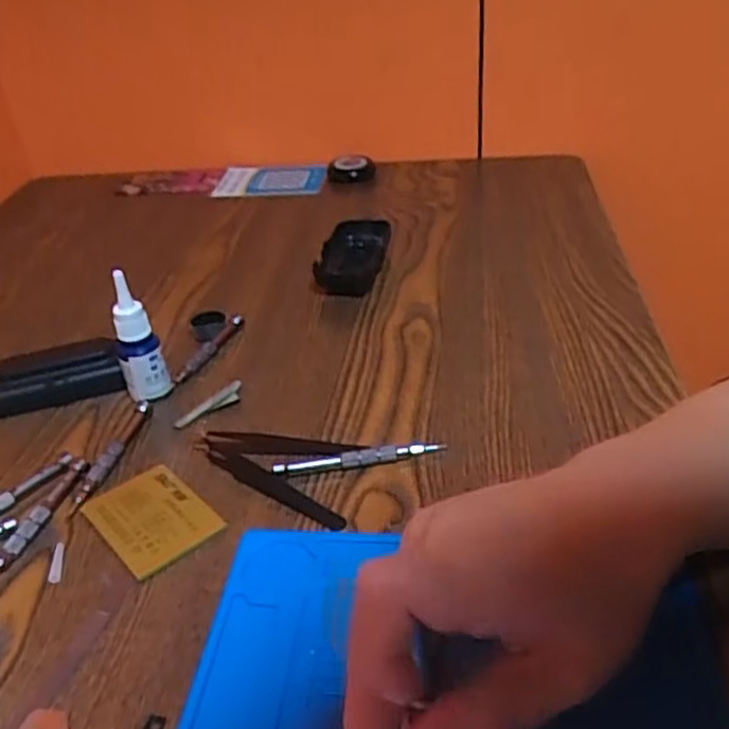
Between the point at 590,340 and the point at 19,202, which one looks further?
the point at 19,202

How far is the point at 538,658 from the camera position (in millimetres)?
241

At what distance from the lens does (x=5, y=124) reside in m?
1.034

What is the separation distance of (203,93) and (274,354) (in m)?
0.402

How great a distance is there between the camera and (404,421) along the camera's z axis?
481 millimetres

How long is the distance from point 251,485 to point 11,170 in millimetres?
916

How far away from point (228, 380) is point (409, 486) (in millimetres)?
174

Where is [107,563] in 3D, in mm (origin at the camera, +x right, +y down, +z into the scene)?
(-139, 107, 396)

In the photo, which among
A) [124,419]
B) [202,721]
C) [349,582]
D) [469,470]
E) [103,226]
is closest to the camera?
[202,721]

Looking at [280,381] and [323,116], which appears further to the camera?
[323,116]

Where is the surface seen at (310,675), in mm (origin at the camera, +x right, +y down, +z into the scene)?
(-24, 140, 331)

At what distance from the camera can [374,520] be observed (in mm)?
407

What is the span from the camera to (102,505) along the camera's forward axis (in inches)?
16.81

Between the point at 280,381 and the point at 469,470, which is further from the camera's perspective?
the point at 280,381

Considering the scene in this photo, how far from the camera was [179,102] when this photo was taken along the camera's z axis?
852 millimetres

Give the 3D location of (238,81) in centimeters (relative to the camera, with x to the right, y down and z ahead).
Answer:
(-12.9, -29.2, 75.5)

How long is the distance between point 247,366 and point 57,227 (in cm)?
40.2

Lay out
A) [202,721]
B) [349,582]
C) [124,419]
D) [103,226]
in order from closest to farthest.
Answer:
[202,721]
[349,582]
[124,419]
[103,226]

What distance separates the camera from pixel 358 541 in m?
0.393

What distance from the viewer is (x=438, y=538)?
0.795ft

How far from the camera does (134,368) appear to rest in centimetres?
50.8

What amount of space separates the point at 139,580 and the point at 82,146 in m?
0.813

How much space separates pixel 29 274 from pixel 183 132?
0.315m
